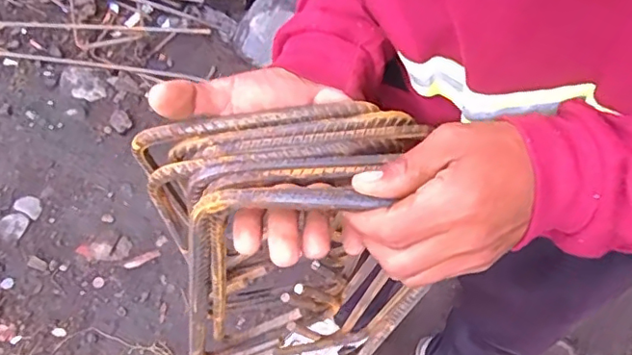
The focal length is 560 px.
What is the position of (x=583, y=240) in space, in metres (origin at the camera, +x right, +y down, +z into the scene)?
(0.148, 0.036, 0.312)

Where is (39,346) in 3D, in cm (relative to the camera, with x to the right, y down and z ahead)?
(-60.0, 36.7, 114.0)

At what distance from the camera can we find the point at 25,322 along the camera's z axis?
3.818 ft

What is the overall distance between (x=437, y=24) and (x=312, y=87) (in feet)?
0.348

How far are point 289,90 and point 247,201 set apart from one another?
11.0 centimetres

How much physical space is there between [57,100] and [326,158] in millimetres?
1348

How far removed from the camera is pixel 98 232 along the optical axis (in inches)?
50.82

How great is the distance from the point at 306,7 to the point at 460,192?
7.71 inches

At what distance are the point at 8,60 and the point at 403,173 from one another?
5.107ft

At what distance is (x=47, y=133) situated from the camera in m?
1.431

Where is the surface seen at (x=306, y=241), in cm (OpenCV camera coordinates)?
(-0.5, 3.6, 29.9)

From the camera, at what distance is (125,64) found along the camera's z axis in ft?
5.088

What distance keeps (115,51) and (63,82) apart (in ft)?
0.539

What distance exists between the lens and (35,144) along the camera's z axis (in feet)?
4.632

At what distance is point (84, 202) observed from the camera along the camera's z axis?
133.5cm

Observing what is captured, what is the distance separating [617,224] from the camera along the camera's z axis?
296 mm

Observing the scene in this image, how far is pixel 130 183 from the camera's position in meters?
1.356

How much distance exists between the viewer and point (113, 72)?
153.1 cm
